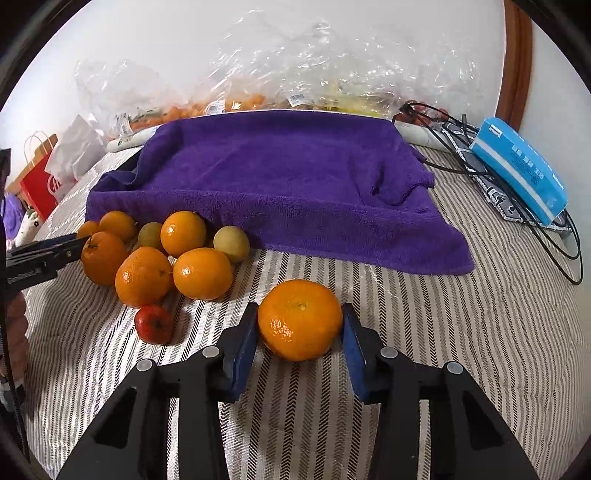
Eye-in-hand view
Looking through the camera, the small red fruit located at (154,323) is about 10.4 centimetres away.
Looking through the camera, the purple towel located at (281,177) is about 21.1 centimetres away.
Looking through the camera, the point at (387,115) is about 25.5 centimetres away.
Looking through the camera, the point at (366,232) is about 13.5 centimetres away.
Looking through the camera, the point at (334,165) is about 22.4 centimetres away.
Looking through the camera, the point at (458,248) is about 13.5 centimetres away.
